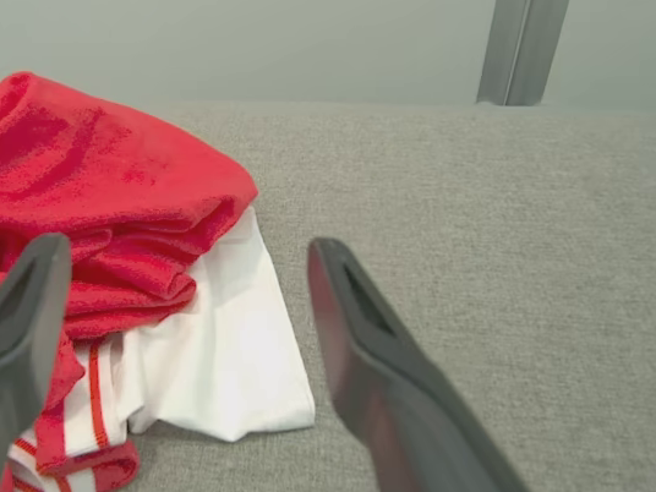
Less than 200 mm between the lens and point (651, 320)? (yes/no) No
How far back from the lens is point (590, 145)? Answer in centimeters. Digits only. 40.2
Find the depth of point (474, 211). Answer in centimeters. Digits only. 32.9
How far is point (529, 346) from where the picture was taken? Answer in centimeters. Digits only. 25.7
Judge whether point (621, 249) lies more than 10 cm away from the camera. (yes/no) Yes
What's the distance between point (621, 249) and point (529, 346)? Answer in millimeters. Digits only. 84
